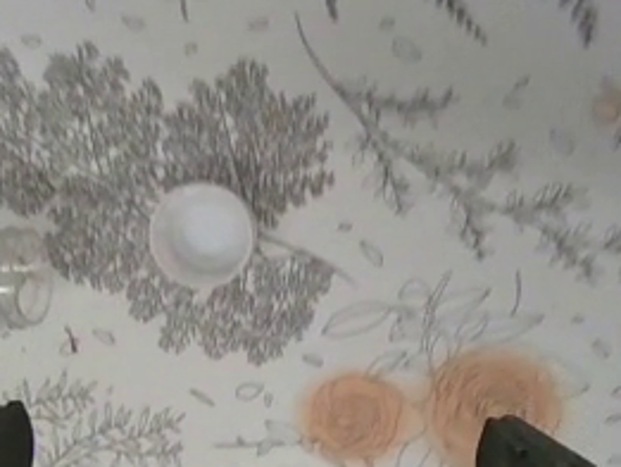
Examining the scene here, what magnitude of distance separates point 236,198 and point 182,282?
0.029 m

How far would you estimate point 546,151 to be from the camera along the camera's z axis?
0.899 ft

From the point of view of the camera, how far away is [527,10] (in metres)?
0.272

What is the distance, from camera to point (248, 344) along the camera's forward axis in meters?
0.288

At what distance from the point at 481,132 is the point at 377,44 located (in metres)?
0.040

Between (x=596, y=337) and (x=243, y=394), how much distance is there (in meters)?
0.107

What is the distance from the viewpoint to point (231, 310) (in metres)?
0.288

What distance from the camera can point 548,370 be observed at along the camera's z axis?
0.912 feet

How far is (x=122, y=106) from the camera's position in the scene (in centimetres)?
28.8

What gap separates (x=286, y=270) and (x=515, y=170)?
2.87 inches

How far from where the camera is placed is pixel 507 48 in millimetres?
274

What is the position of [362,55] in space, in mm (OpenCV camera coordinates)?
(15, -51, 278)

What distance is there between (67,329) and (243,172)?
0.076 m

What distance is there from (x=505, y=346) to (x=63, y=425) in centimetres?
14.2

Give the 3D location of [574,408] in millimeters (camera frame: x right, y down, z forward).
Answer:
(78, 52, 278)

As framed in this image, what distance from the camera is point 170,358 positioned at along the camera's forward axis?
29.1 centimetres

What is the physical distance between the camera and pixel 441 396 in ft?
0.926

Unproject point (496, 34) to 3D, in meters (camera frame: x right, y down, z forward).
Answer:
(0.052, -0.056, 0.274)
